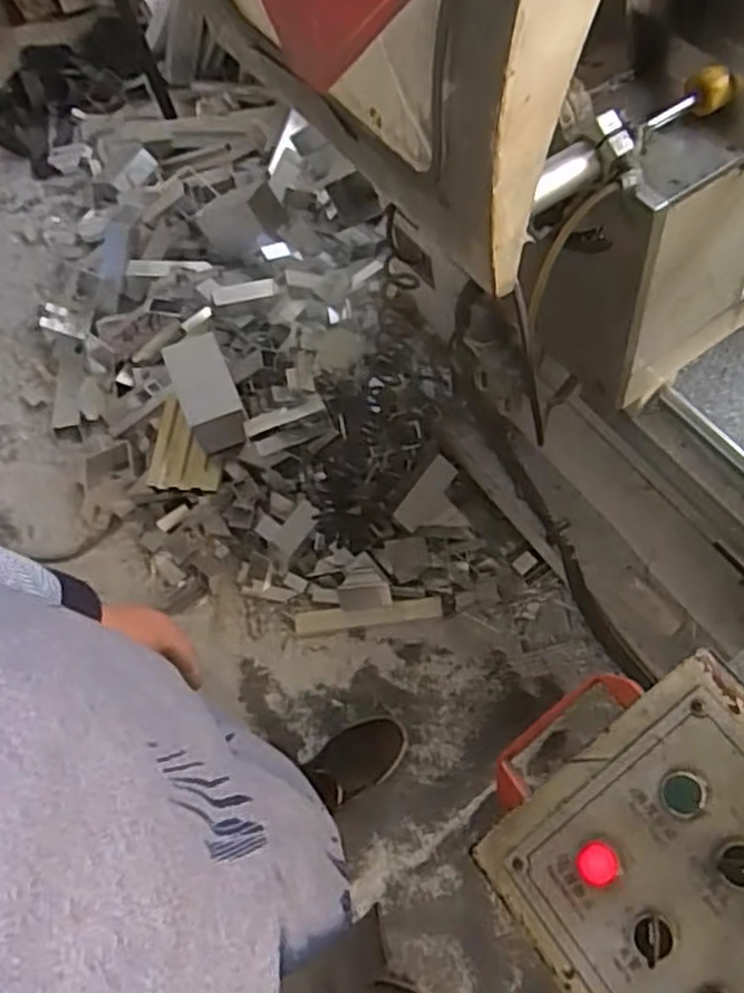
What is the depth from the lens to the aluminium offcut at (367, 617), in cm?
140.1
